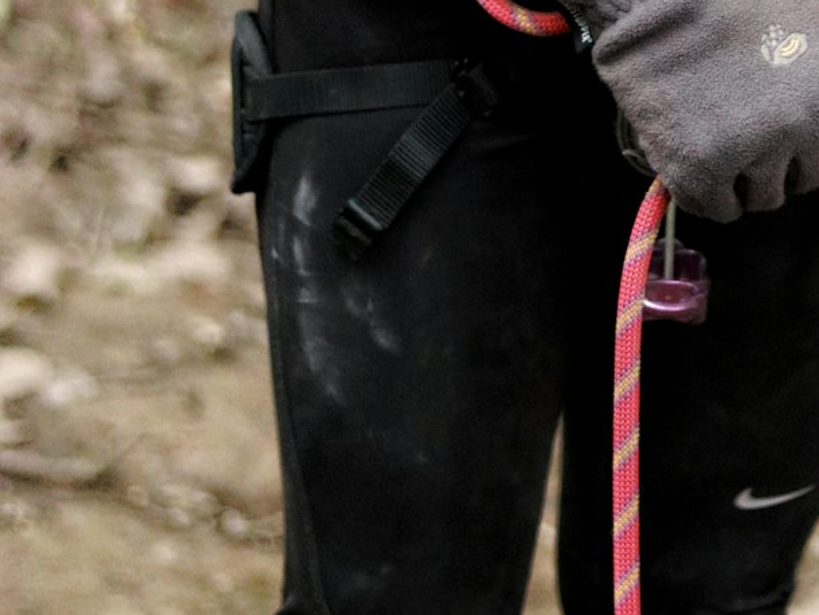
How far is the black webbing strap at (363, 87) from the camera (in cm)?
302.9
